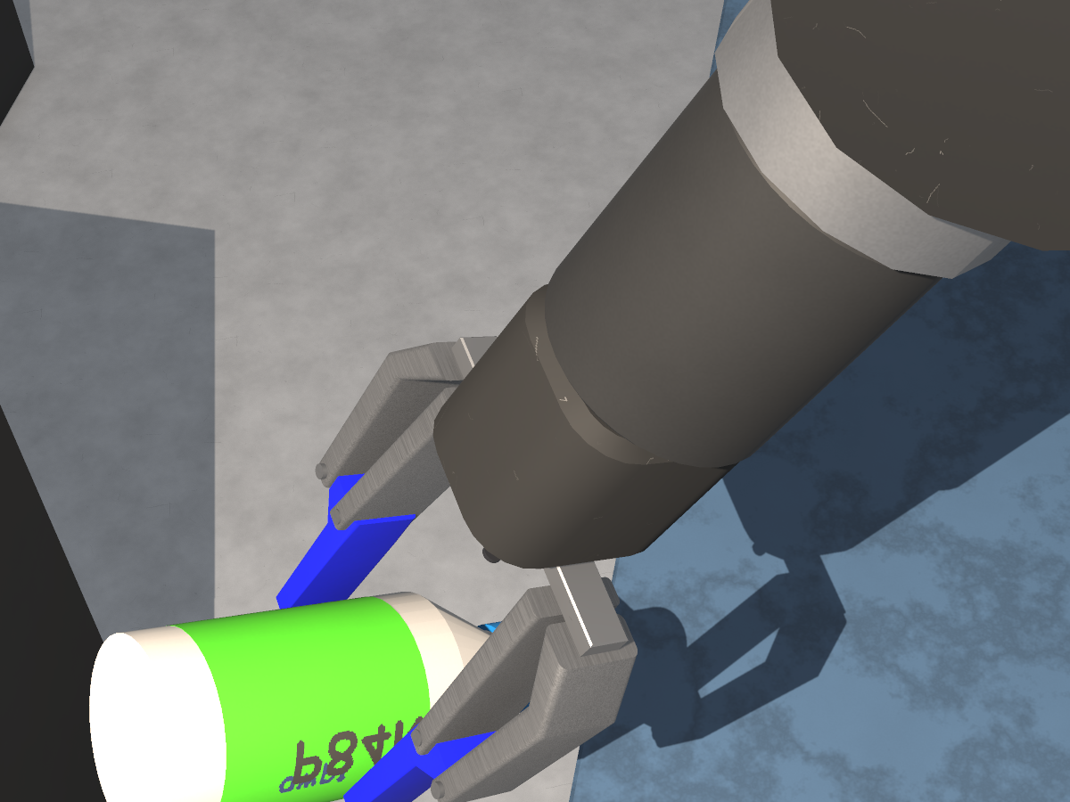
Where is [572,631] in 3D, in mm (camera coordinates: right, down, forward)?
(9, 55, 398)

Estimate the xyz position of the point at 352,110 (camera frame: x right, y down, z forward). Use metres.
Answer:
(-0.266, -0.425, 2.426)

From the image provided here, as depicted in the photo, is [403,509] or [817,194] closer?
[817,194]

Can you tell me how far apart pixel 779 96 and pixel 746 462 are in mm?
577

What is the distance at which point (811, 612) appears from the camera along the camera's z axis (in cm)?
80.5

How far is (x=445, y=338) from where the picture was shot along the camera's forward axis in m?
2.15

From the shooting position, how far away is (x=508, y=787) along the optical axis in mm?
444

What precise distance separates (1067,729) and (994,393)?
19.8 cm

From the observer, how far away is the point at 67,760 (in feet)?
4.10

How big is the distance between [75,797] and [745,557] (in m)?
0.68

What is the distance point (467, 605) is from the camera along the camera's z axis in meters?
1.90

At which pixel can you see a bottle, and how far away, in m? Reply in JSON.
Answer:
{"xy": [270, 699], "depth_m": 0.456}

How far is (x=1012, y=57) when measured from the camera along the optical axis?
0.836 ft

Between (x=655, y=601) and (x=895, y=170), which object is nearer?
(x=895, y=170)

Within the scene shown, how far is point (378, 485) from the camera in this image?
452 mm

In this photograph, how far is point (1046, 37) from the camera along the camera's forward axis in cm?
25.0

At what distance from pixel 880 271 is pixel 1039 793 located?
19.89 inches

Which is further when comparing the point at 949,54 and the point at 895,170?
the point at 895,170
